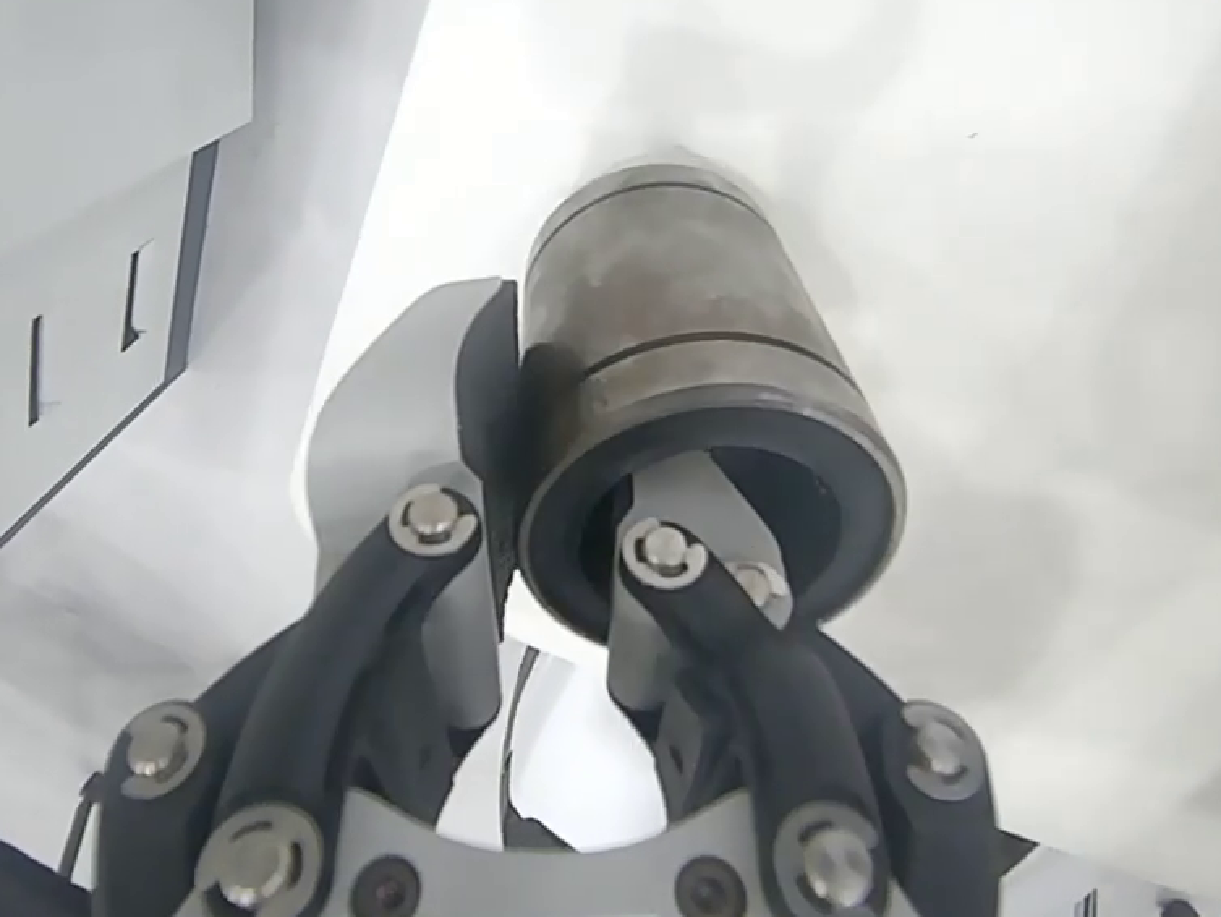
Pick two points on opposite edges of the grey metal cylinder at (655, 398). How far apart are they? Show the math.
Physical size ≈ 4.8 cm
Opposite edges: (517, 410), (856, 383)
Size in pixels = sqrt((856 - 517)^2 + (410 - 383)^2) = 340 px
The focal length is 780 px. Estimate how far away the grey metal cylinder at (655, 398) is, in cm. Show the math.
Distance = focal length * physical size / size in pixels = 780 * 4.8 / 340 = 11.0 cm
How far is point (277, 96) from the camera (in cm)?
79.6
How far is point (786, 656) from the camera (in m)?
0.081
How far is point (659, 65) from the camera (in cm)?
14.9
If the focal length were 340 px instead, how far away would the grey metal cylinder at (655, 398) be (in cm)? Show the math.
Distance = focal length * physical size / size in pixels = 340 * 4.8 / 340 = 4.8 cm
